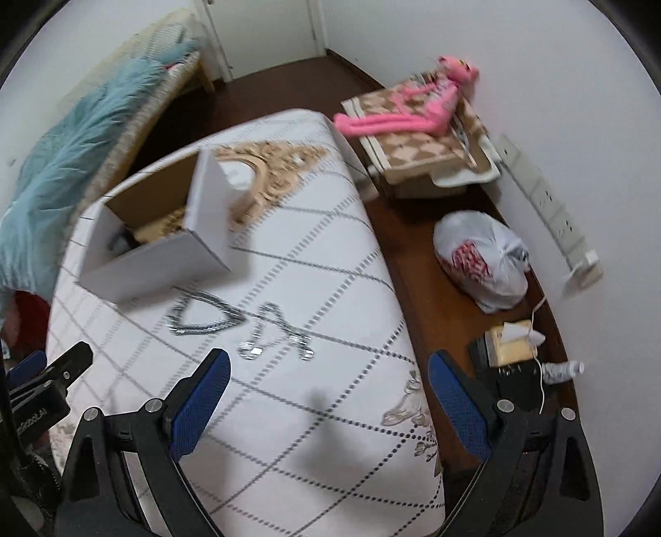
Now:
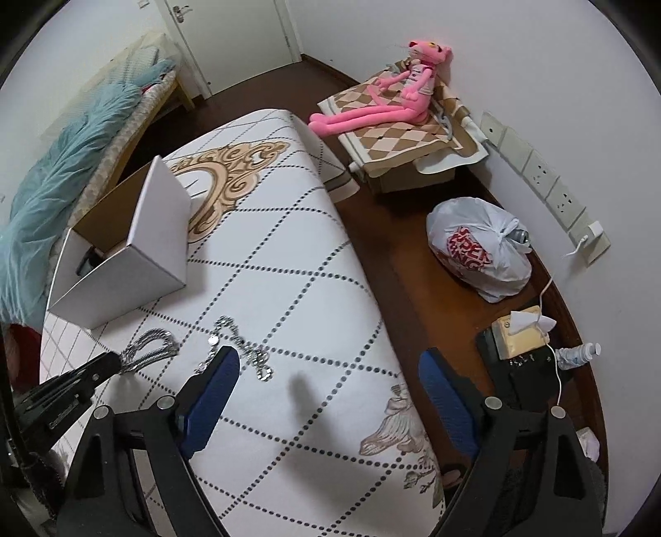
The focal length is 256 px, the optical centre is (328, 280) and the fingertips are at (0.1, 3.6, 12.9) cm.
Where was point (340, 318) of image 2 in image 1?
[373, 312]
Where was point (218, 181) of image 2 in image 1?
[259, 176]
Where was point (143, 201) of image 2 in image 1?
[200, 191]
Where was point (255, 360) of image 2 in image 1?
[297, 342]
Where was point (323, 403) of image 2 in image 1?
[355, 381]
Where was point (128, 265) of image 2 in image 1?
[179, 248]
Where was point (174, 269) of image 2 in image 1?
[221, 256]
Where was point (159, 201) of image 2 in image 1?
[213, 192]
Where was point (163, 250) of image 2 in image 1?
[214, 237]
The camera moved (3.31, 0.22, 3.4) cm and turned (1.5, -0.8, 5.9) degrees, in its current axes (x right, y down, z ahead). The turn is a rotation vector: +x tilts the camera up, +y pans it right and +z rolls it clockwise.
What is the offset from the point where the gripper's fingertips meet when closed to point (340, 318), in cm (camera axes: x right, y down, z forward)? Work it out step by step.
Match in image 1: (373, 312)
Lens distortion: small
With the camera's turn undone = (373, 312) rotated by (-1.5, 0.8, -5.9) degrees = (380, 314)
Parallax in x = 380 - 340 = 40 px
Pixels from centre = 380 - 328 = 52 px
Depth = (focal length * move right - pixels from centre * move ahead) / parallax = (256 * 3.31 - 52 * 3.4) / 40 = (847.36 - 176.8) / 40 = 670.56 / 40 = 16.8 cm
Right of the camera = (x - centre x) * depth / focal length = (340 - 328) * 16.8 / 256 = 0.8 cm
Down from the camera = (y - centre y) * depth / focal length = (318 - 280) * 16.8 / 256 = 2.5 cm
Offset = (right, down, depth) - fingertips = (0.8, 2.5, 16.8) - (0.1, 3.6, 12.9) = (0.7, -1.1, 3.9) cm
Between the fingers? no
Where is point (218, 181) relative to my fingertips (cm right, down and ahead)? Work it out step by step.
Match in image 1: (259, 176)
Lens distortion: too large to triangulate
Depth by eye ~ 25.6 cm
Right of the camera ~ -12.6 cm
Down from the camera ~ -11.3 cm
Offset = (right, down, depth) - fingertips = (-12.6, -11.3, 25.6) - (0.1, 3.6, 12.9) = (-12.7, -14.9, 12.7) cm
Between the fingers? no
